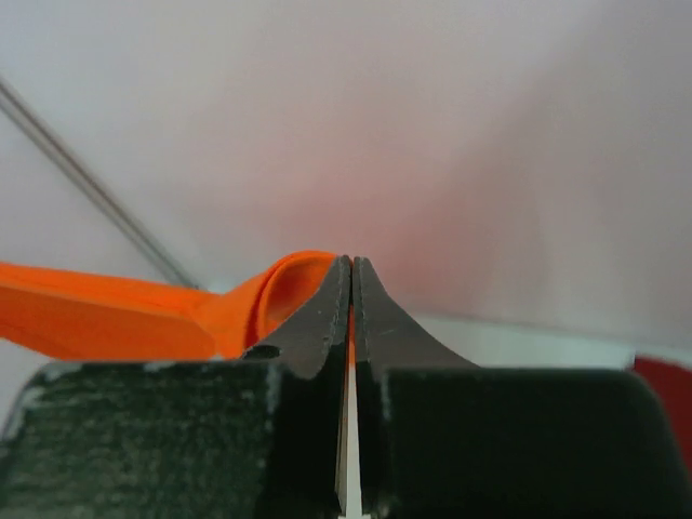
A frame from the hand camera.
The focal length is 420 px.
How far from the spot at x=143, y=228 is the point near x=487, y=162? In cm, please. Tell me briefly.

About 62.2 cm, straight-line.

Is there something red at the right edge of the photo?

Yes, part of a red item shows at the lower right edge.

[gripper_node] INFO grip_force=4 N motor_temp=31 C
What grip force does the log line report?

4 N

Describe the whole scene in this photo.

Two dark gripper fingers rise from the bottom of the view, with their tips close together near the middle. A bright orange, fabric-like piece stretches from the left edge to the fingertips. Behind them is a blurry pale surface, with a grey metallic strip at the upper left and a bit of red at the right edge.

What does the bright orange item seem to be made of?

Fabric or another soft, flexible material

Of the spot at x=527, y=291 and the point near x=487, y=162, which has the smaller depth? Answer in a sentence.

The closer one is the point near x=487, y=162.

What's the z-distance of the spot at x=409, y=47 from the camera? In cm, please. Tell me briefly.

Approximately 38.2 cm.

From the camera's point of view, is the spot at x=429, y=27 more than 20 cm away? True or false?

True

